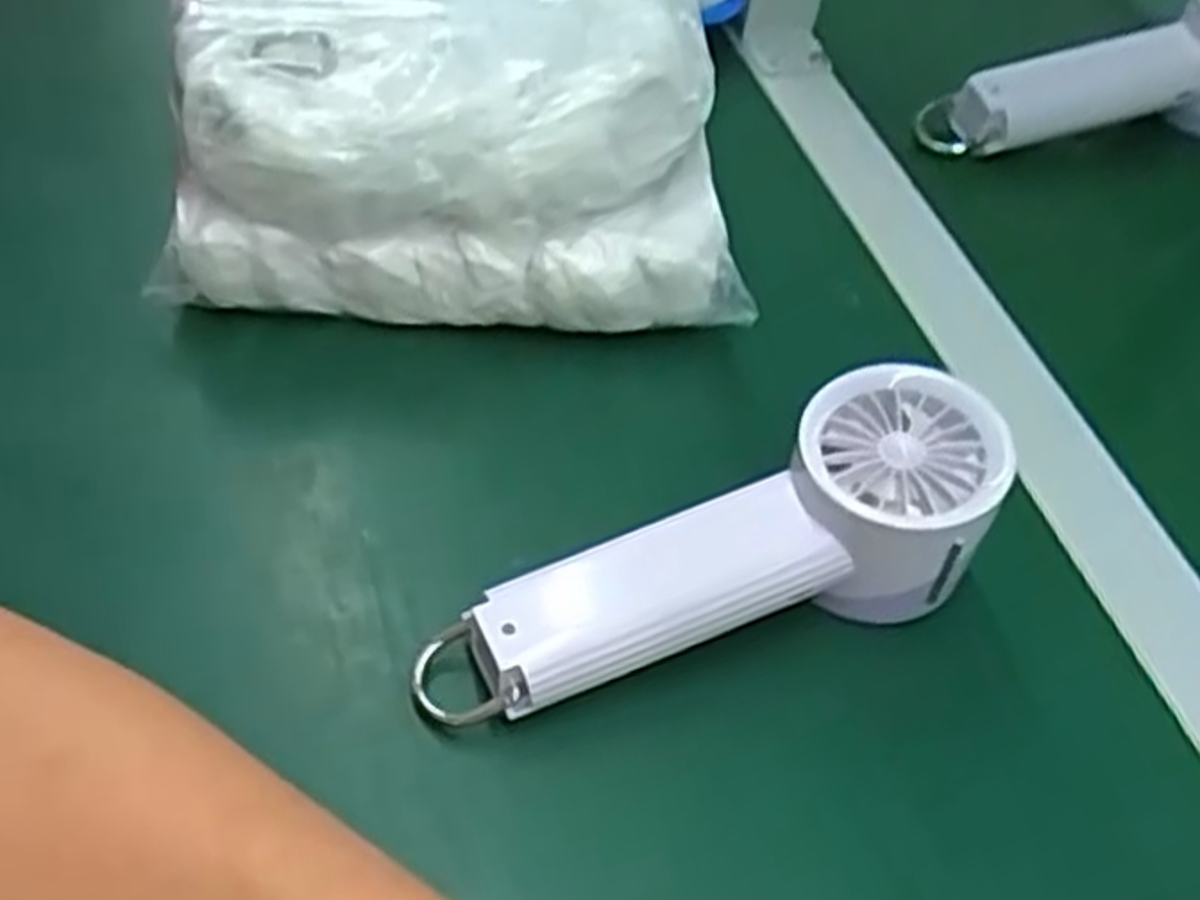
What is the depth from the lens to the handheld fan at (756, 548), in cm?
37.6
